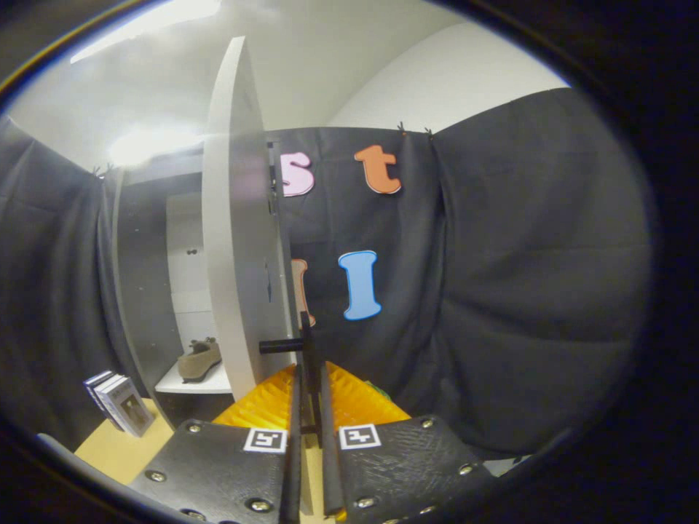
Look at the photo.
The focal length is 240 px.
the depth at pixel <398, 249>? A rough figure will do. 99 cm.
Does pixel <446, 378> or pixel <166, 418> sit farther from the camera? Pixel <446, 378>.
At what distance from the camera does pixel <146, 405> appear? A rough figure will do. 51 cm.
Camera distance of pixel <346, 271>? A rough figure will do. 95 cm.
